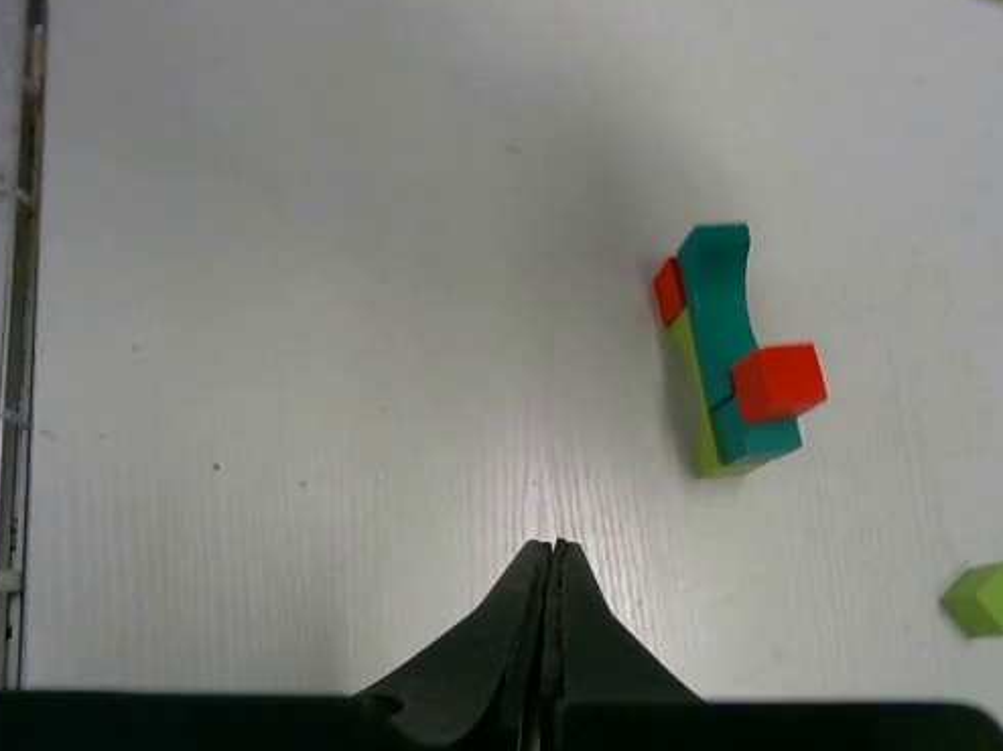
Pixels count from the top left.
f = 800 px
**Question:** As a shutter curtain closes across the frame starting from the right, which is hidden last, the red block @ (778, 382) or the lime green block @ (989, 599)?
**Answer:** The red block.

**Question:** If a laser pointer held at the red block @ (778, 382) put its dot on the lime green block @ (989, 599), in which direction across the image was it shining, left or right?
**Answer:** Right.

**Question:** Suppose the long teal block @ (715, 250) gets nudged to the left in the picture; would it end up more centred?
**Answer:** Yes.

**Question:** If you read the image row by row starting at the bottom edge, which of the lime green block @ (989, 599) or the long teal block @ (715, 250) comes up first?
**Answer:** The lime green block.

